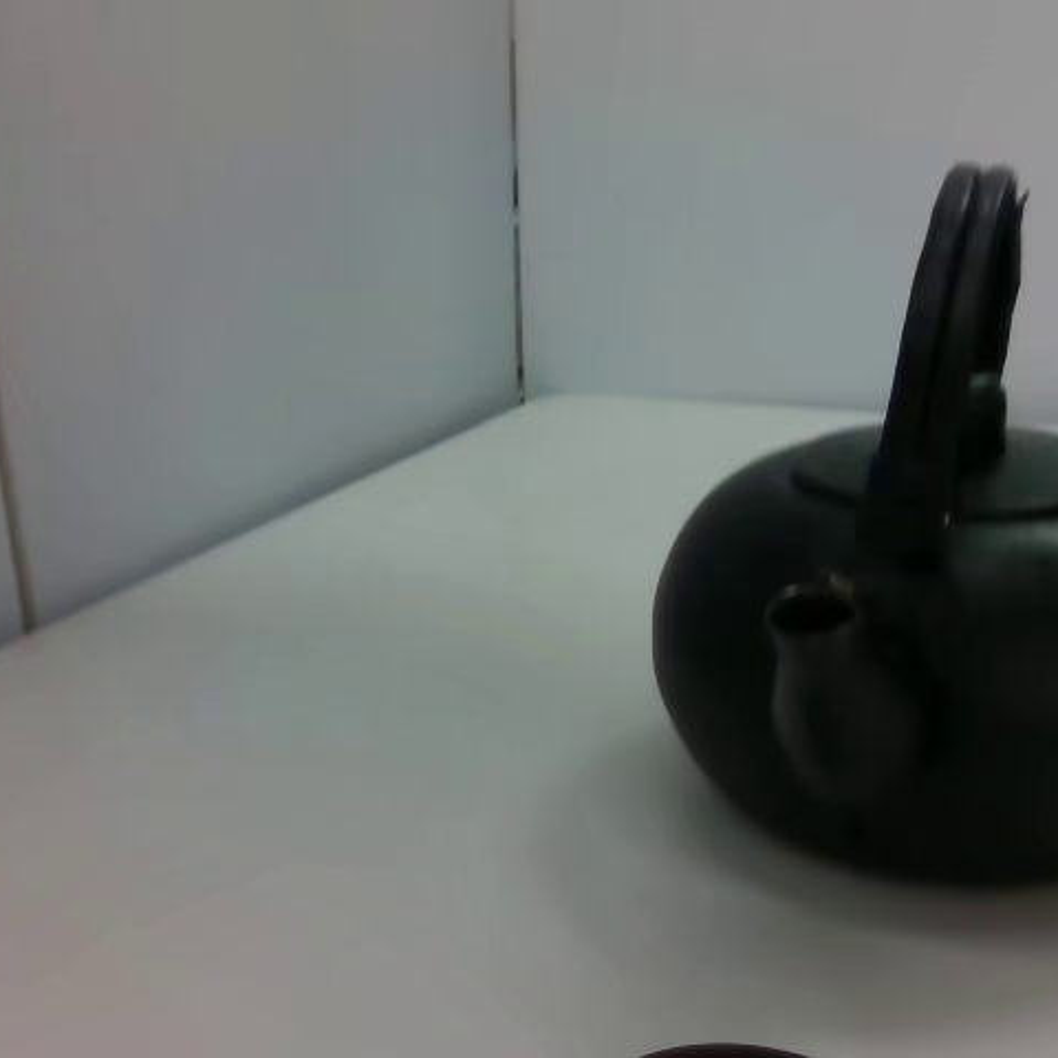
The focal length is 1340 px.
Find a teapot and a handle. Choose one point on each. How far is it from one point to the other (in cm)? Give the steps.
Teapot: pixel (895, 607), depth ~ 27.1 cm
Handle: pixel (968, 265), depth ~ 27.1 cm
Offset in the image plane ~ 7.0 cm
Depth offset = 27.1 - 27.1 = 0.0 cm
Straight-line distance = sqrt(offset in the image plane**2 + depth offset**2) = sqrt(7.0**2 + 0.0**2) = 7.0 cm
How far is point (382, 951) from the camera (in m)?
0.294
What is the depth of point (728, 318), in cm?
74.6
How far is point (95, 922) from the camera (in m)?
0.311
